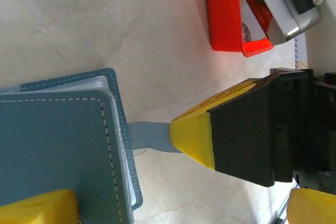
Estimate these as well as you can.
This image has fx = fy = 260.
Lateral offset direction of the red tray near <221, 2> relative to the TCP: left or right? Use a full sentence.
The lateral correction needed for the red tray near <221, 2> is to the right.
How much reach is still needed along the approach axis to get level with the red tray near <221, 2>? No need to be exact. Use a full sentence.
Looking down the gripper's axis, the fingertips are behind the red tray near <221, 2> by 0.20 metres.
